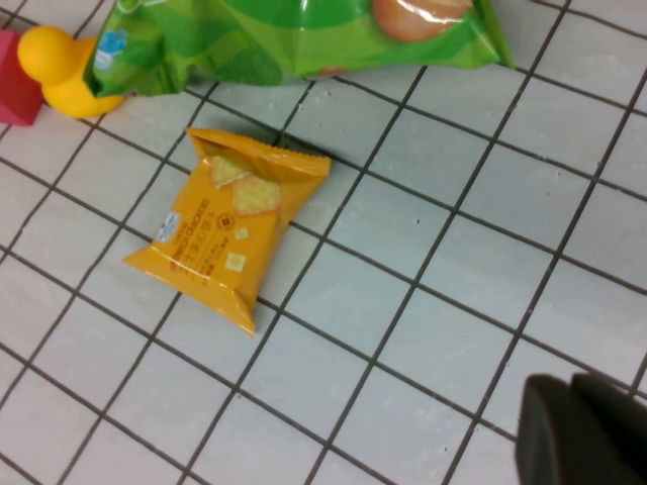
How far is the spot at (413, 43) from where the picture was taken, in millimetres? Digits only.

246

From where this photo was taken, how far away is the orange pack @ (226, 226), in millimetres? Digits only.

265

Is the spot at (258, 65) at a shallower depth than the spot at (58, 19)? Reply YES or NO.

YES

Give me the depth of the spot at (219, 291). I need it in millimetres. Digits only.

261

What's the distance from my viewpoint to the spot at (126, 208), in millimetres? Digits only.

306

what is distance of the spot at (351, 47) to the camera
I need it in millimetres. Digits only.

254

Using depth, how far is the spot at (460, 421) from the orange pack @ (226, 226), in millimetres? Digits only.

127

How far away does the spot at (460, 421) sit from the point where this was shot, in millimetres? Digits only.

248

